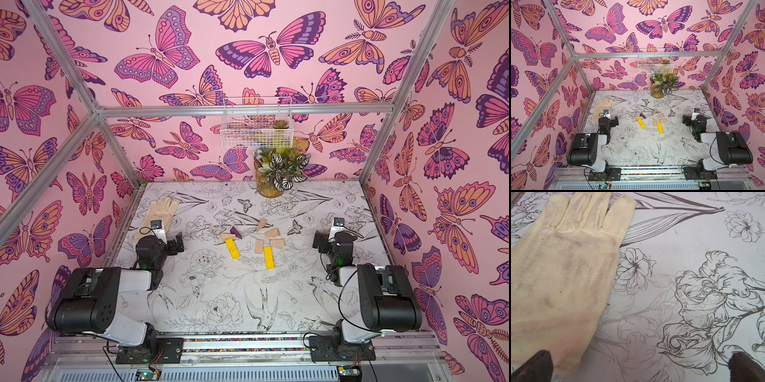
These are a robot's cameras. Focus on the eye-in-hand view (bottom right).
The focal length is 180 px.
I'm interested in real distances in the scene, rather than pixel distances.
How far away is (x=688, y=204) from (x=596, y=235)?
15.8 cm

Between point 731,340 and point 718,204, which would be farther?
point 718,204

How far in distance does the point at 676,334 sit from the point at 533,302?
0.14m

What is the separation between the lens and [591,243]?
8.89 inches

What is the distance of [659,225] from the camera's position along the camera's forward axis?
256mm

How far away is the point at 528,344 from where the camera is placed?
0.17 m

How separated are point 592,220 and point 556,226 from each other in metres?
0.05

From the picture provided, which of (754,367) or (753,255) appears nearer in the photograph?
(754,367)

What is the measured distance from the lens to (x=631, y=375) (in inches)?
6.44

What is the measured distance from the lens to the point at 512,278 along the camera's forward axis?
0.20 m

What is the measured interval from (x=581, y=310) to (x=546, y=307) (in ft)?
0.12

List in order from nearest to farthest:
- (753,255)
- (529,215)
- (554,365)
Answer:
(554,365)
(753,255)
(529,215)

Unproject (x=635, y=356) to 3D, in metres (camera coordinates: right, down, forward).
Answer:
(-0.002, 0.056, 0.170)

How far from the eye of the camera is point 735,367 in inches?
3.82

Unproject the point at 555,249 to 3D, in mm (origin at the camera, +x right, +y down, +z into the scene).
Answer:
(-101, -45, 223)

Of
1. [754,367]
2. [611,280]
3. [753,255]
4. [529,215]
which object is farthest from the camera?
[529,215]

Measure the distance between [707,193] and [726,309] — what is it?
0.21 m

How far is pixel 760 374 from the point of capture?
79mm

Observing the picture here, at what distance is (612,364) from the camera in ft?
0.55

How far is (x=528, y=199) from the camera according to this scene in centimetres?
29.1

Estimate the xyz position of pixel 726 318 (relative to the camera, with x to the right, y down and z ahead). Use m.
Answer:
(0.088, 0.028, 0.186)

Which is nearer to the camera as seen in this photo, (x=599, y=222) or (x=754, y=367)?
(x=754, y=367)

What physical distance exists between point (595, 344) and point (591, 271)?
0.235 ft
